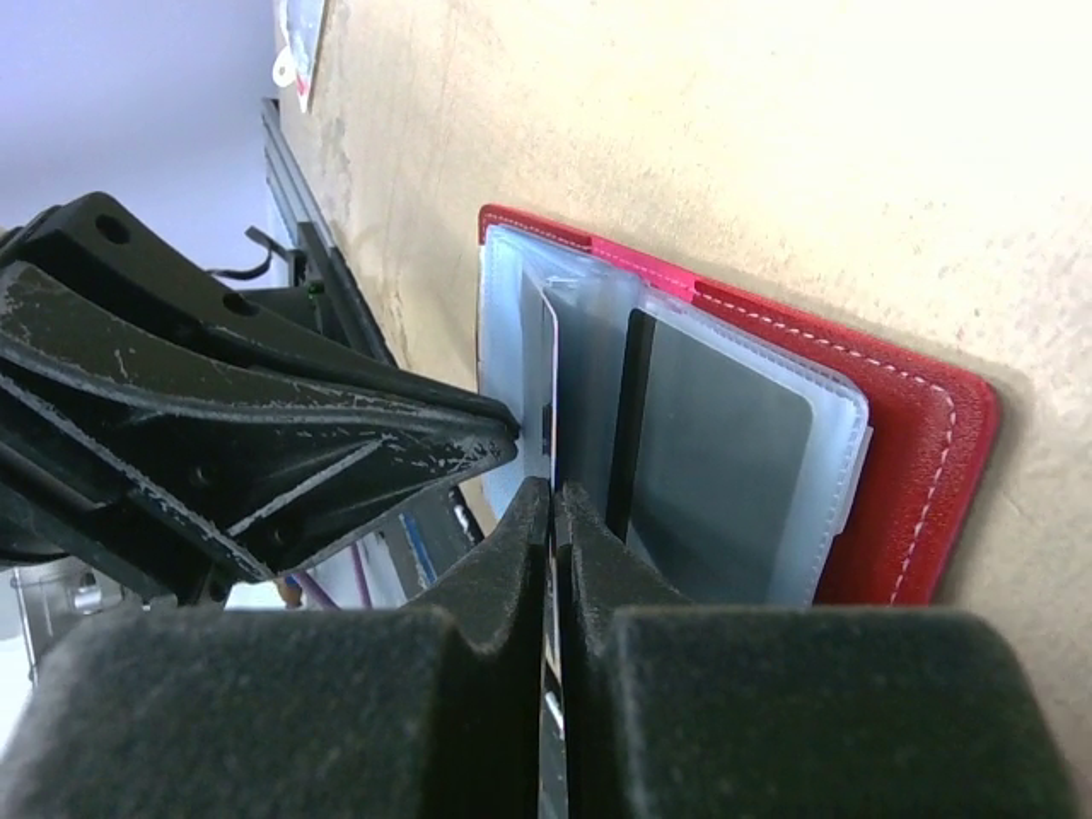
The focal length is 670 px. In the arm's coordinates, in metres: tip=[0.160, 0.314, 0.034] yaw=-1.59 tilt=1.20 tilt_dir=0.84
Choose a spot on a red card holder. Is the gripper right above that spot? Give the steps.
Red card holder: pixel (934, 410)
Going straight down, the gripper lands at: (618, 478)
Gap right in the image: about 0.071 m
Gap up in the image: about 0.030 m
Image right, in the arm's axes = (cos(yaw), sin(yaw)) = (cos(-1.59), sin(-1.59)) = (-0.019, -1.000)
Image up, in the arm's axes = (-sin(yaw), cos(yaw)) = (1.000, -0.019)
Move = gap right * image right + gap up * image up = 0.071 * (-0.019, -1.000) + 0.030 * (1.000, -0.019) = (0.029, -0.072) m
Goal = tip + move = (0.160, 0.314) + (0.029, -0.072) = (0.189, 0.242) m
Distance to move = sqrt(0.029^2 + (-0.072)^2) = 0.078 m
Lined up (within 0.02 m)? 0.078 >= 0.02, so no
